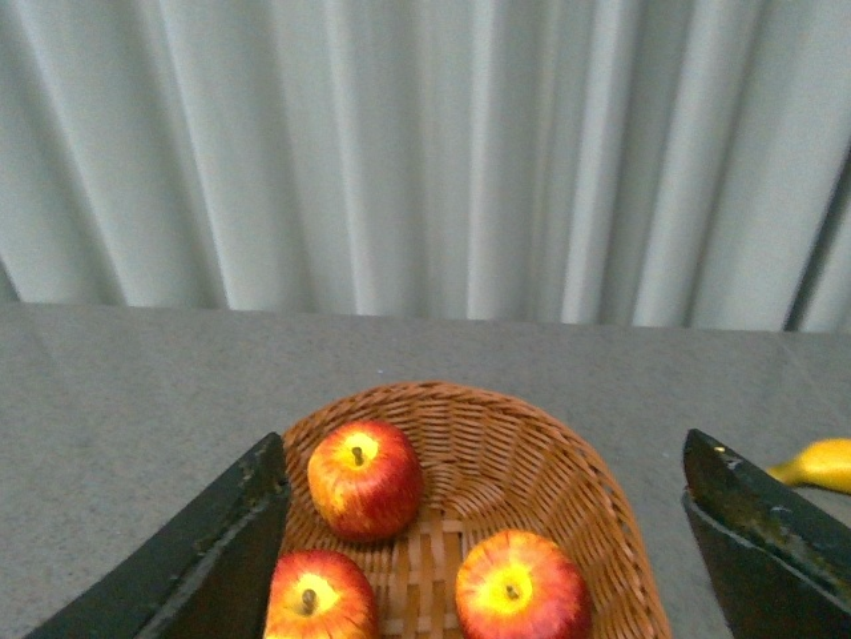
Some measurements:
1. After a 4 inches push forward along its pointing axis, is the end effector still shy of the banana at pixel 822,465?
yes
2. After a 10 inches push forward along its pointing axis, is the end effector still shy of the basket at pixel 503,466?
no
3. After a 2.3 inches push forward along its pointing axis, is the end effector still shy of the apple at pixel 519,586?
yes
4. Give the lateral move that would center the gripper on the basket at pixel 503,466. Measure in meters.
0.048 meters right
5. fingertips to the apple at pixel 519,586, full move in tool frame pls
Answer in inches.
1.5 inches right / 6.6 inches down / 3.2 inches forward
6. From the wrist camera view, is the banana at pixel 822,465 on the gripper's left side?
no
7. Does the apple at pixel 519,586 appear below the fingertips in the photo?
yes
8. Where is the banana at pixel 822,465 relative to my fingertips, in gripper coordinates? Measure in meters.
0.281 meters right / 0.209 meters down / 0.203 meters forward
